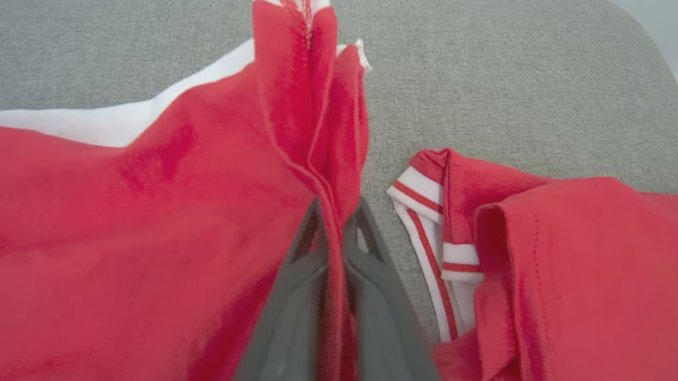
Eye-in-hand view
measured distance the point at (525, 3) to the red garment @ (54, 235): 336 millimetres.
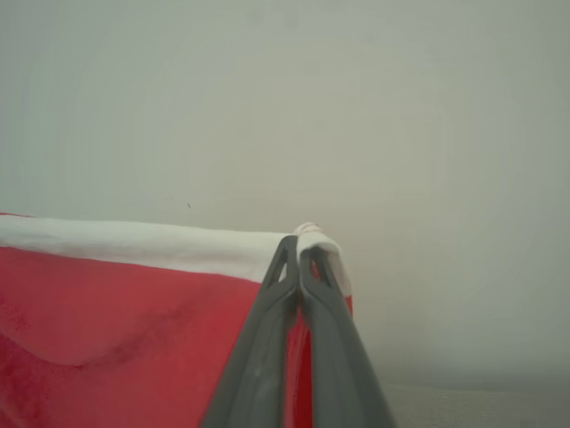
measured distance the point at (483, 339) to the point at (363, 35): 483 millimetres.
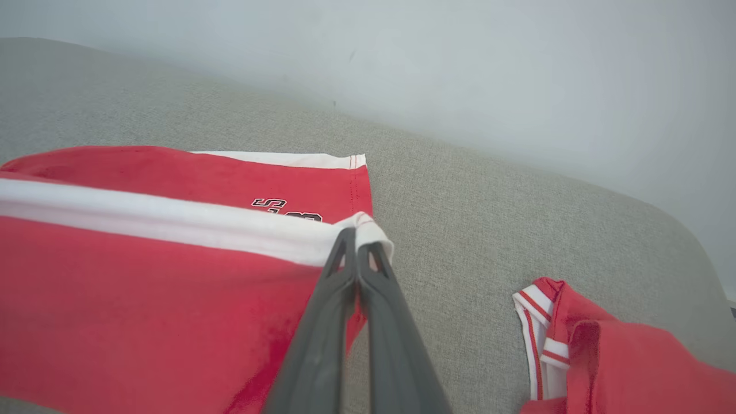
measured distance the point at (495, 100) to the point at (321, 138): 271 millimetres.
